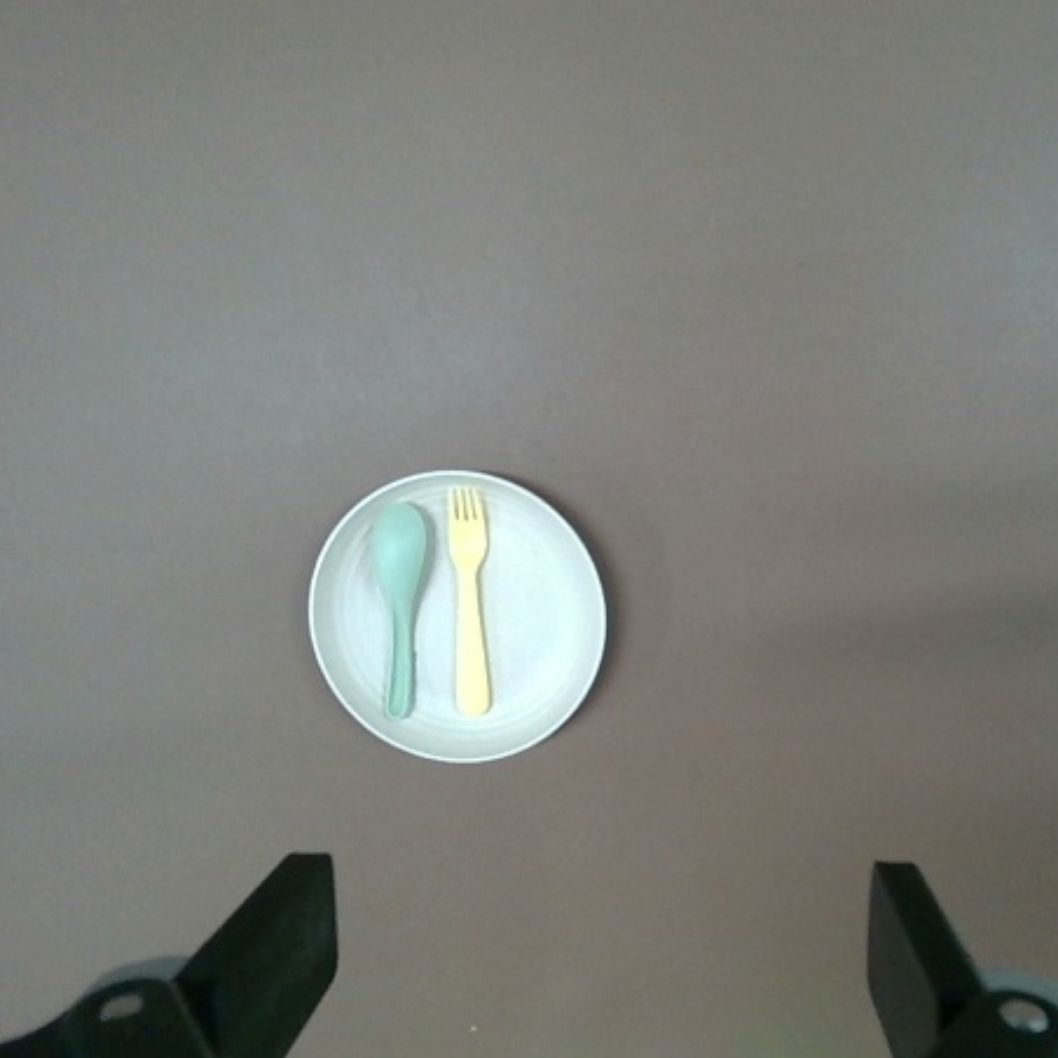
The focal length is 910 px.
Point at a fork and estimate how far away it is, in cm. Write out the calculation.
Position in the image: (469, 513)
Endpoints: (467, 487), (470, 714)
Apparent size = √((470 − 467)² + (714 − 487)²) = 227 px
True size ≈ 15.7 cm
Distance = focal length × true size / apparent size = 910 × 15.7 / 227 = 62.9 cm
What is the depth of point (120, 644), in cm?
63.2
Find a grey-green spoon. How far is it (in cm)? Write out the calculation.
Position in the image: (401, 539)
Endpoints: (399, 504), (399, 717)
Apparent size = 717 − 504 = 213 px
True size ≈ 14.8 cm
Distance = focal length × true size / apparent size = 910 × 14.8 / 213 = 63.2 cm
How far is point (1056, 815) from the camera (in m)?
0.641
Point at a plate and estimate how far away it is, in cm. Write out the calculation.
Position in the image: (541, 584)
Endpoints: (310, 616), (605, 616)
Apparent size = 605 − 310 = 295 px
True size ≈ 20.0 cm
Distance = focal length × true size / apparent size = 910 × 20.0 / 295 = 61.7 cm
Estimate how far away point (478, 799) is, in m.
0.646
